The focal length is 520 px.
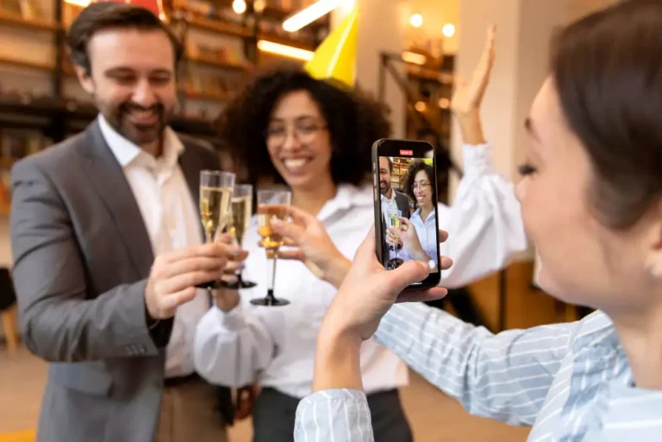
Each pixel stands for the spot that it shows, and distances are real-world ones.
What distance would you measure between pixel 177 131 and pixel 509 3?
3110mm

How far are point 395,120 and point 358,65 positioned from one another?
794 millimetres

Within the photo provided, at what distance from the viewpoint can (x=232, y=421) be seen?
5.04ft

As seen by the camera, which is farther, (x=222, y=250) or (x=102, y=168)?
(x=102, y=168)

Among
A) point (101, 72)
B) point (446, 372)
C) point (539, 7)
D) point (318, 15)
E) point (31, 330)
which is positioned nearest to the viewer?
point (446, 372)

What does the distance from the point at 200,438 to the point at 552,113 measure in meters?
1.30

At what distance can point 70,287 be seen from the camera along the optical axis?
122cm

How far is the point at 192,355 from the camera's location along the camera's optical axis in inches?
56.9

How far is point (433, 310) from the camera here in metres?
1.12

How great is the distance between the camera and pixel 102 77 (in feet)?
4.70

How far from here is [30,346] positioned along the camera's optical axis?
1223mm

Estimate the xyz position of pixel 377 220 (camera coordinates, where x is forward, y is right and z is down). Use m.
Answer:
(0.79, 0.07, 0.00)

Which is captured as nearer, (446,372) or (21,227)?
(446,372)

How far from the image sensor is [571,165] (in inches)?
23.1

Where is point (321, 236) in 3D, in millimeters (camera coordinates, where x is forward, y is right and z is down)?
(1213, -23, 35)

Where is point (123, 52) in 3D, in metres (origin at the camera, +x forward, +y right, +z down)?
(1.40, -0.56, -0.45)

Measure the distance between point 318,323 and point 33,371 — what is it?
3.50 metres

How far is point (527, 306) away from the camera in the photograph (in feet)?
14.4

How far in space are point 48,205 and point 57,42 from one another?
415 centimetres

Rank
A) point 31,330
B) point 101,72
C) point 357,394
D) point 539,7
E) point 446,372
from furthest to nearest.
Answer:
point 539,7 → point 101,72 → point 31,330 → point 446,372 → point 357,394

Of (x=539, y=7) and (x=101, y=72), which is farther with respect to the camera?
(x=539, y=7)

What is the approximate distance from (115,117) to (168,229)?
0.34 metres

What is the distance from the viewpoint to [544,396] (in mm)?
908
